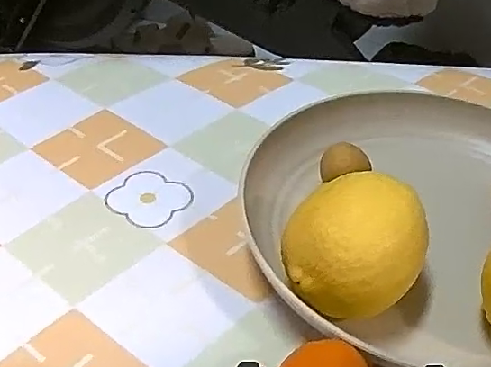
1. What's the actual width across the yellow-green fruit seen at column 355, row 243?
58 millimetres
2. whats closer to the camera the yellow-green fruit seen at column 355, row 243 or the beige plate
The yellow-green fruit
